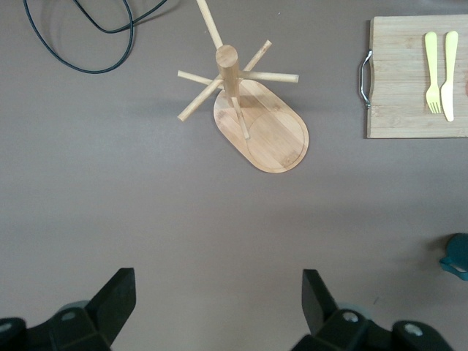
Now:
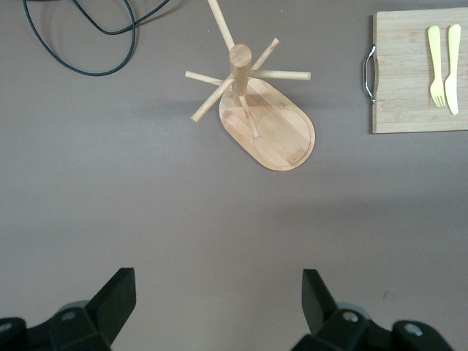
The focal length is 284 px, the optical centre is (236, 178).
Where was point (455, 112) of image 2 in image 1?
[450, 119]
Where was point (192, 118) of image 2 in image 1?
[179, 117]
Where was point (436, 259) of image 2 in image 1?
[429, 266]
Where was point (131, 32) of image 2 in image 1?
[129, 31]
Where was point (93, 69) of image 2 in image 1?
[91, 66]
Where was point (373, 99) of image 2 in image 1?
[368, 103]
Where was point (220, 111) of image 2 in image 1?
[214, 111]
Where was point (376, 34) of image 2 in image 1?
[372, 39]
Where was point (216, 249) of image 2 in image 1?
[207, 249]
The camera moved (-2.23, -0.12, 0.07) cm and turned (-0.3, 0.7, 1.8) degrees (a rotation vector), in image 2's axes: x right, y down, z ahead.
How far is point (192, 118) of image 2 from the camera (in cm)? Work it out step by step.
Same point in image 1: (179, 117)
Lens distortion: small
With the camera's turn undone = (179, 117) rotated by (0.3, -0.7, -1.8) degrees = (173, 117)
Shift in x = 173 − 192 = -19 px
Pixels from centre = 173 − 236 = -63 px
Depth = (focal length × move right − pixels from centre × move ahead) ÷ shift = (284 × (-2.23) − (-63) × 0.07) ÷ (-19) = (-633.32 − (-4.41)) ÷ (-19) = -628.91 ÷ (-19) = 33.1 cm
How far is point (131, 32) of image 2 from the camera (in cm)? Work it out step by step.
Same point in image 1: (129, 31)
Lens distortion: small
With the camera's turn undone = (129, 31) rotated by (0.3, -0.7, -1.8) degrees = (120, 32)
Shift in x = 120 − 131 = -11 px
Pixels from centre = 120 − 236 = -116 px
Depth = (focal length × move right − pixels from centre × move ahead) ÷ shift = (284 × (-2.23) − (-116) × 0.07) ÷ (-11) = (-633.32 − (-8.12)) ÷ (-11) = -625.2 ÷ (-11) = 56.8 cm
